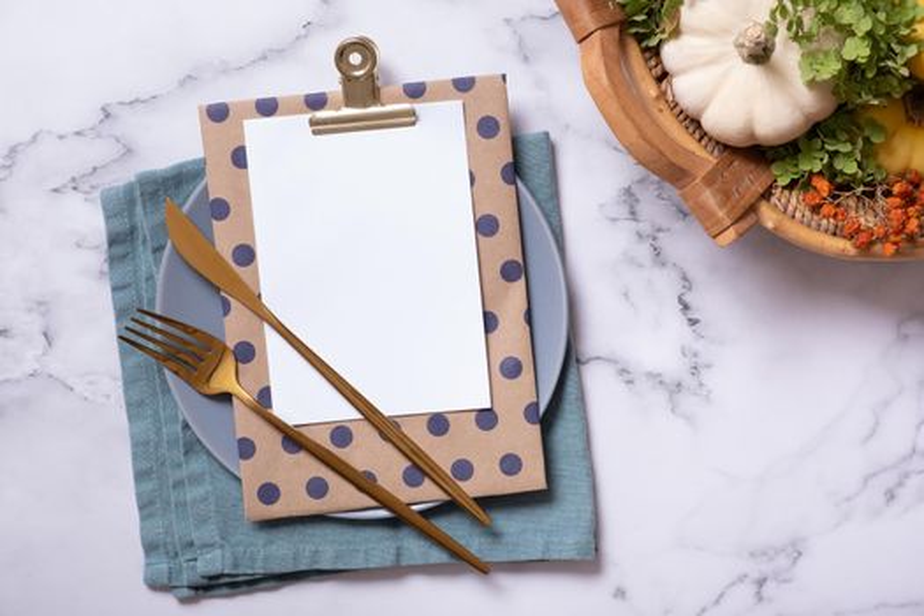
the gold knife observed depth (cm) ... 84.4
3D distance between the blank white paper at column 368, row 264 and the blue ceramic plate at column 206, row 315 (cm) ... 8.8
distance the clipboard at column 502, row 287 to the gold fork at column 224, row 379 (cm) ... 15.0
real distance the gold knife at column 254, row 303 to the folded fabric napkin at column 308, row 546 (cm) ... 13.1
depth to the folded fabric napkin at column 308, row 546 (cm) ... 86.5
the point at column 601, row 240 depth (from camera) (cm) ... 87.7
range to the clipboard at column 502, row 287 (cm) ... 84.7
